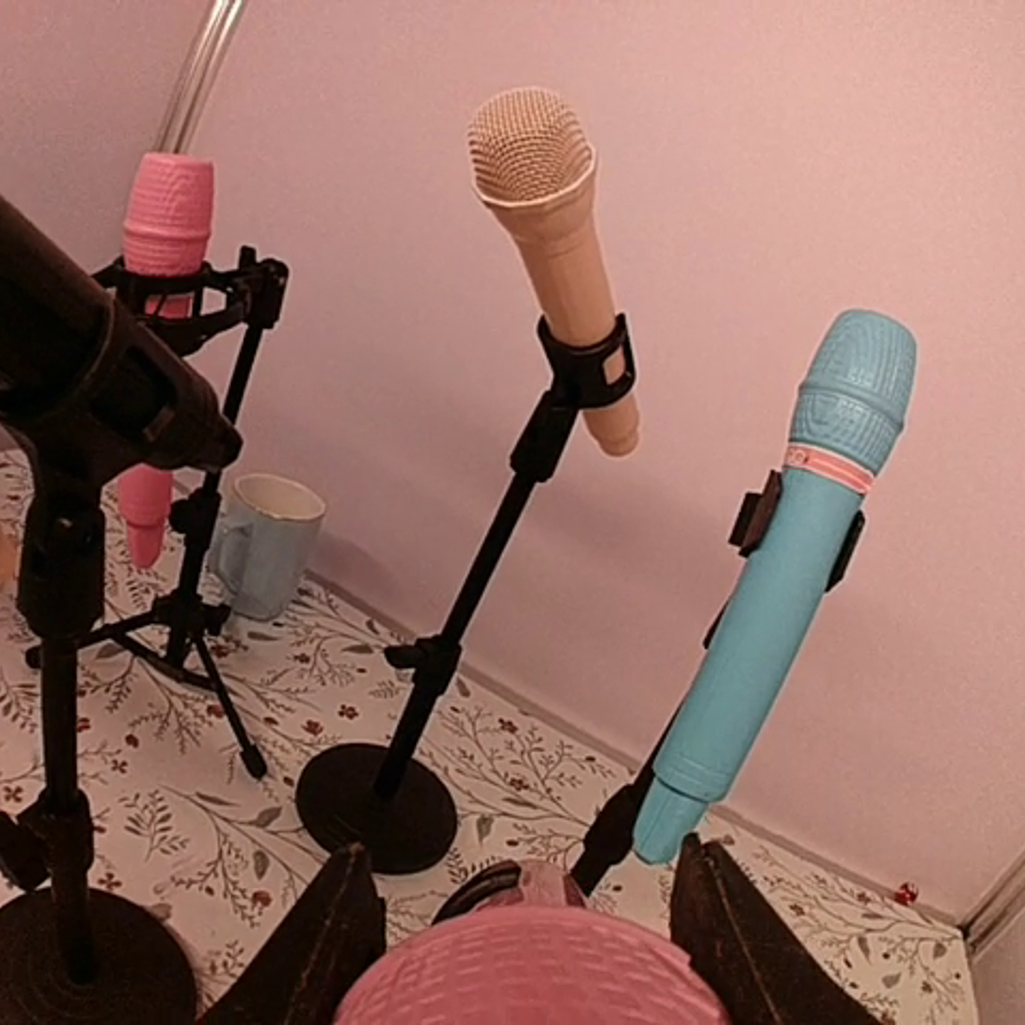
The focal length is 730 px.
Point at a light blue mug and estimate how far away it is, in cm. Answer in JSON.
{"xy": [267, 532], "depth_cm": 56.4}
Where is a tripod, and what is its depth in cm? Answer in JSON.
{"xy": [253, 289], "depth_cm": 37.5}
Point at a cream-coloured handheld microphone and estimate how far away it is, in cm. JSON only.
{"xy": [532, 159], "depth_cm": 24.2}
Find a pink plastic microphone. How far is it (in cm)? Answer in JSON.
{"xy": [167, 225], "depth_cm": 29.6}
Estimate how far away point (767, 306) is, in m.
0.565
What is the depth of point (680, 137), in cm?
56.3
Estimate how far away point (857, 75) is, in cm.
49.8
